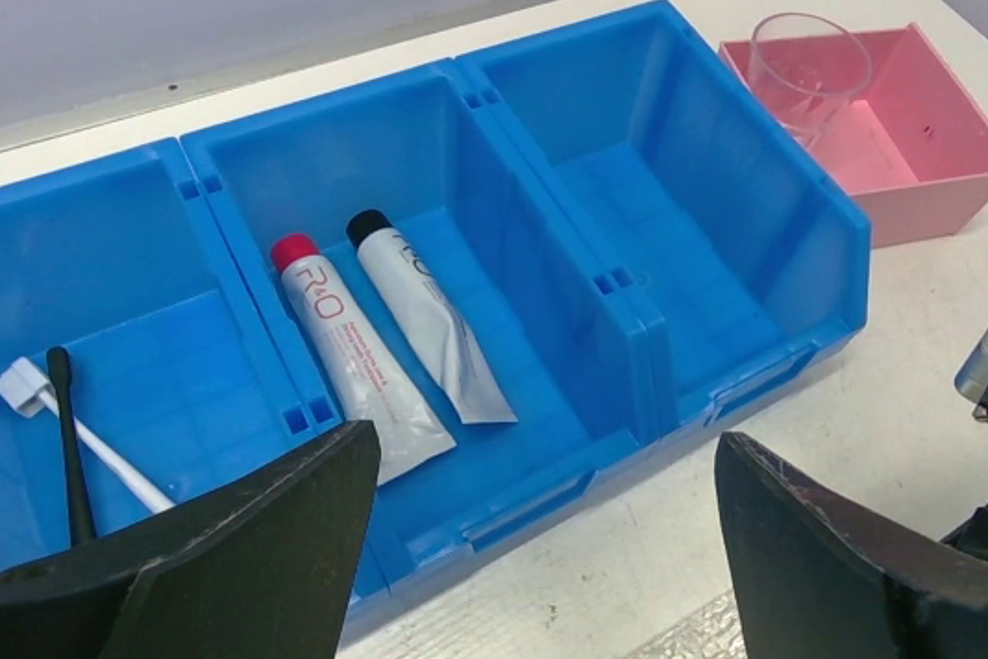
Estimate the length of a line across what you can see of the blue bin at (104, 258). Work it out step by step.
Physical size ≈ 14.5 cm
Edges: (17, 184), (128, 458)
Size in the image = sqrt((128 - 17)^2 + (458 - 184)^2) = 296 px
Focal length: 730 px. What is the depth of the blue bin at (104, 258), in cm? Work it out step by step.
Distance from the camera = focal length * physical size / size in the image = 730 * 14.5 / 296 = 35.8 cm
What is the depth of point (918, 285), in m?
0.522
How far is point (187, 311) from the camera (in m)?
0.427
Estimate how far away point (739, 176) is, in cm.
45.3
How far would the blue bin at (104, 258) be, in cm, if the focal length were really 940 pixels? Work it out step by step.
Distance from the camera = focal length * physical size / size in the image = 940 * 14.5 / 296 = 46.0 cm
